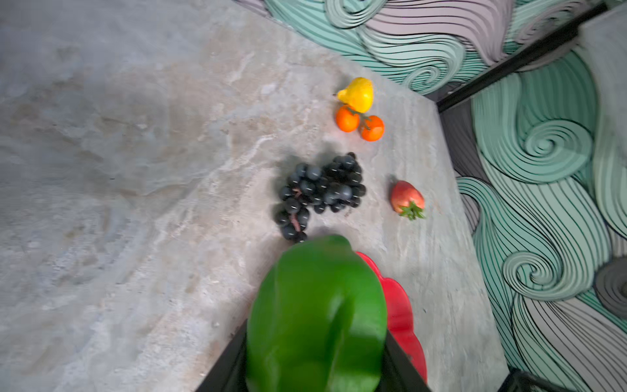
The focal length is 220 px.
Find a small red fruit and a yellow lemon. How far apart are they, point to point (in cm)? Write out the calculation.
Small red fruit: pixel (408, 200), depth ≈ 39.4 cm
Yellow lemon: pixel (356, 95), depth ≈ 38.5 cm
Gap in the image plane ≈ 19.7 cm
Depth gap = 39.4 - 38.5 = 0.9 cm
Total distance = √(gap in the image plane² + depth gap²) = √(19.7² + 0.9²) = 19.7 cm
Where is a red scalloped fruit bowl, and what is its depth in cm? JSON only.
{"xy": [397, 300], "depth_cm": 31.0}
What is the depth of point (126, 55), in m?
0.232
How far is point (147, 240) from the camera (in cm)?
20.6
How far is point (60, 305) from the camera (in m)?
0.167
